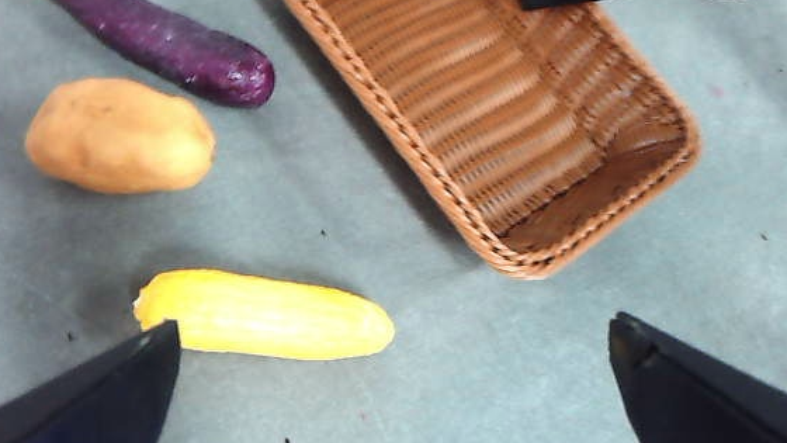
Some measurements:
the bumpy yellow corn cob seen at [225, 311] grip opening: 0.039 metres
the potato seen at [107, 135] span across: 0.060 metres
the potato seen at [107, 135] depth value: 0.324 metres
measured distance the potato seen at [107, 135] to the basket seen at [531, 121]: 0.287 metres
